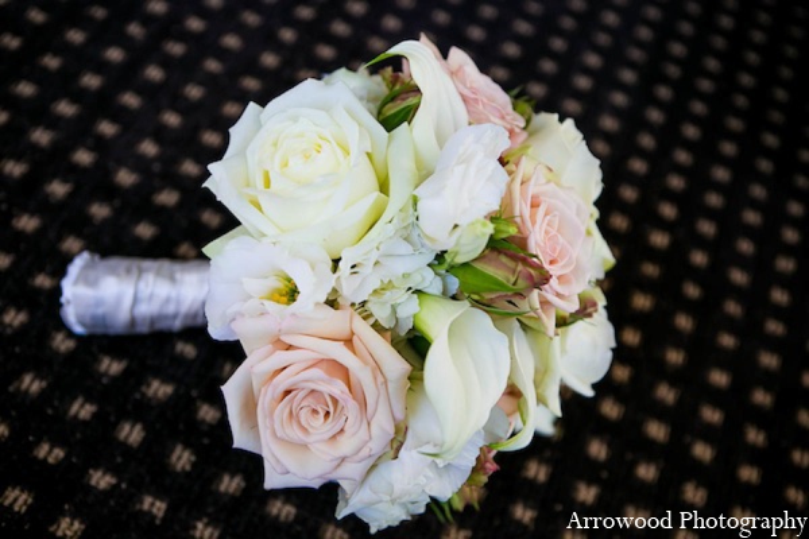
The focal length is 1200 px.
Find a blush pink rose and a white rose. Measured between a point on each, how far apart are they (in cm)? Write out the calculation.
Blush pink rose: pixel (316, 396), depth ~ 53.3 cm
White rose: pixel (305, 169), depth ~ 52.7 cm
Difference in the image plane ~ 10.0 cm
Depth difference = 53.3 - 52.7 = 0.6 cm
Straight-line distance = sqrt(difference in the image plane**2 + depth difference**2) = sqrt(10.0**2 + 0.6**2) = 10.0 cm
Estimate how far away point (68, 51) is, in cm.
81.4
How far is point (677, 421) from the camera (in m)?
0.76
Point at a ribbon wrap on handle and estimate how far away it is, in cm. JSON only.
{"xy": [134, 295], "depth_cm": 71.6}
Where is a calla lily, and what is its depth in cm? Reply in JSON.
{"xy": [461, 368], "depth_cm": 52.6}
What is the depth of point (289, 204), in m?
0.52
